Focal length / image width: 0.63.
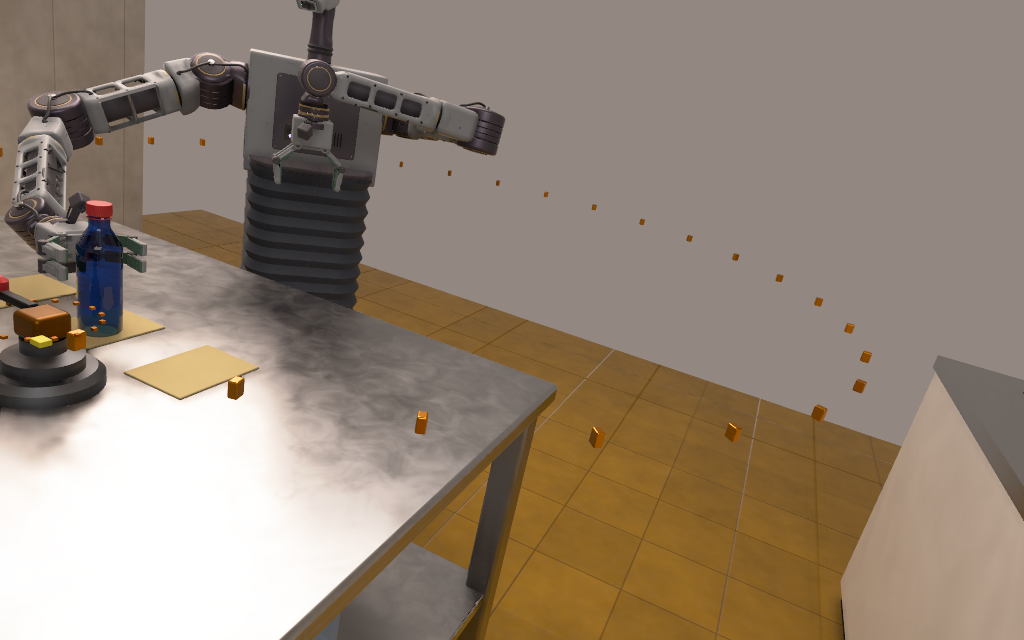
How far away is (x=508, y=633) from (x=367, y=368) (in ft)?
3.319

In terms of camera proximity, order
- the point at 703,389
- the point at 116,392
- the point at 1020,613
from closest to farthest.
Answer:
1. the point at 116,392
2. the point at 1020,613
3. the point at 703,389

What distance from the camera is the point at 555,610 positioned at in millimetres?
1913

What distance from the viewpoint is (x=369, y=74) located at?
1715 mm

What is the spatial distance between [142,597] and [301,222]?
1208 mm

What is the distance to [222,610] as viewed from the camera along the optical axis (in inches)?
25.05

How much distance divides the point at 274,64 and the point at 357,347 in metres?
0.827

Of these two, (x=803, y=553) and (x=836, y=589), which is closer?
(x=836, y=589)

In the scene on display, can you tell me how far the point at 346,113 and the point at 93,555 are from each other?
132.0 centimetres

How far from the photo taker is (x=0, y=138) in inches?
131.31

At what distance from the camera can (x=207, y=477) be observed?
81.8 centimetres

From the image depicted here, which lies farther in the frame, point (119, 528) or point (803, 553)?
point (803, 553)

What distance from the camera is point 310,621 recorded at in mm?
651

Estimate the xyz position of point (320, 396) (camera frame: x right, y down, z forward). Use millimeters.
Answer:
(-312, 125, 1065)

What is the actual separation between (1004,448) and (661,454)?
1.661m

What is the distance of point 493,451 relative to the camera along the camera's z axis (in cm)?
103.4

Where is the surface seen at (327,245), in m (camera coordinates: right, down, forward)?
(-0.493, -0.199, 1.746)

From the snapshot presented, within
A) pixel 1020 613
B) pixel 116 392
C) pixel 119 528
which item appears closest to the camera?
pixel 119 528

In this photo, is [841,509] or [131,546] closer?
[131,546]

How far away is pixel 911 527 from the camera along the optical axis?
67.82 inches

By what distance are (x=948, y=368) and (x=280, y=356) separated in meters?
1.779

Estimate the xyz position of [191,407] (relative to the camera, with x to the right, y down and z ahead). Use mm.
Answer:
(-470, 128, 959)

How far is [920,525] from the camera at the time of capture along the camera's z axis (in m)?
1.664
